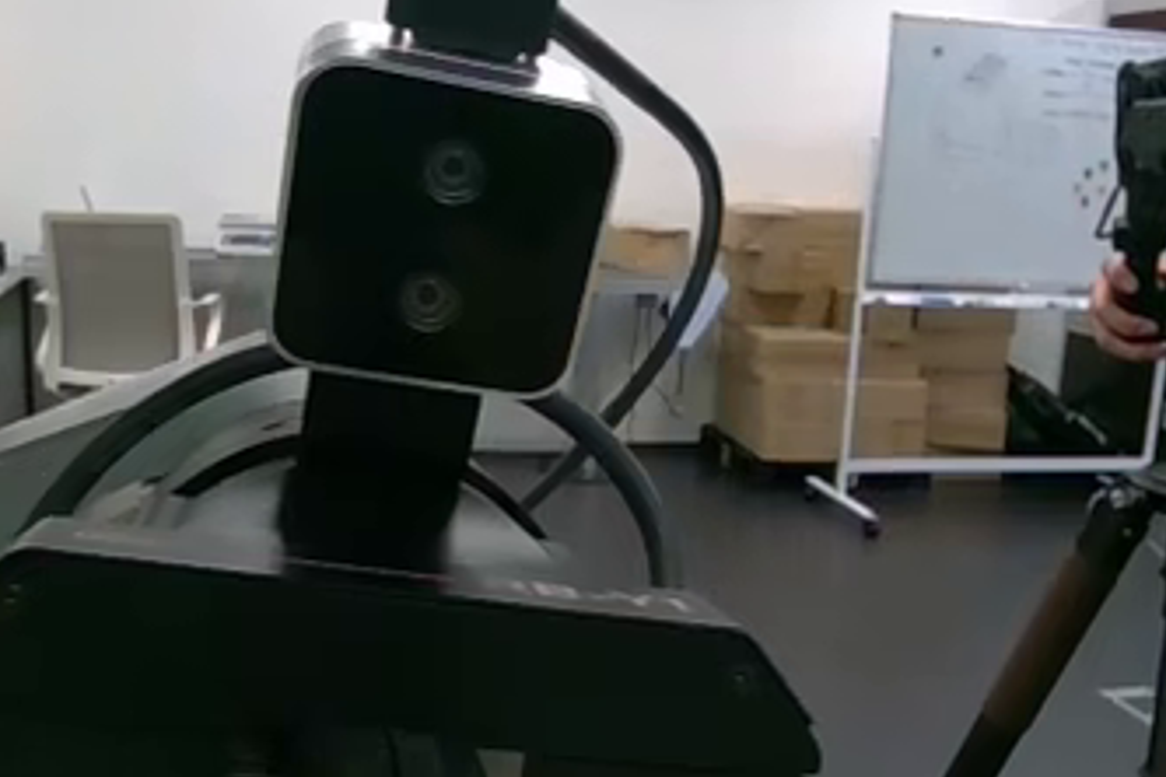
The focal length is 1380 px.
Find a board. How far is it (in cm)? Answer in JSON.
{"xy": [982, 152], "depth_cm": 485.4}
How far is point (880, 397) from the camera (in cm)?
521.3
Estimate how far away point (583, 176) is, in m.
0.181
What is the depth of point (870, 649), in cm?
383.1
